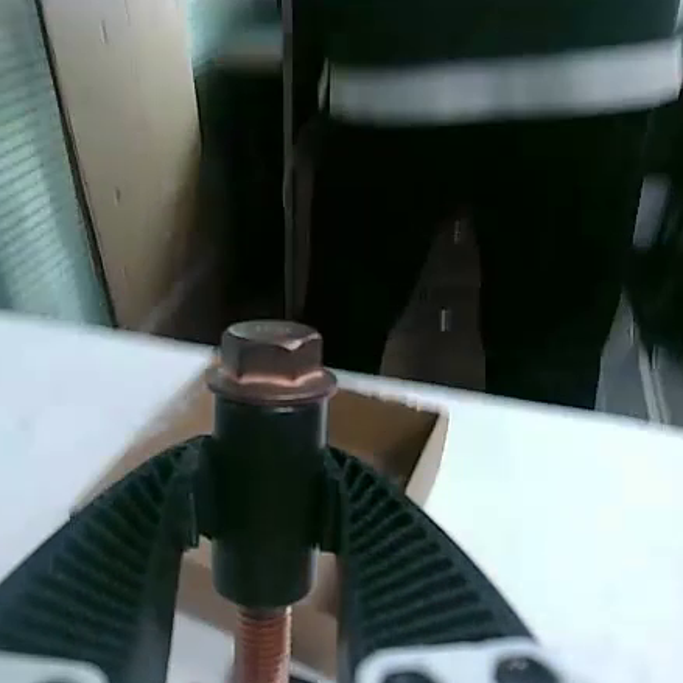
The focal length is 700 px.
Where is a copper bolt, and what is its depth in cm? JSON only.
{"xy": [262, 629], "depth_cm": 14.1}
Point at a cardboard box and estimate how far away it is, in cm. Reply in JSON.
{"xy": [400, 437], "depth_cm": 42.4}
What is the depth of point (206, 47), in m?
1.372
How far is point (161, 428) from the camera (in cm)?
41.0
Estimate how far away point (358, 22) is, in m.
0.687
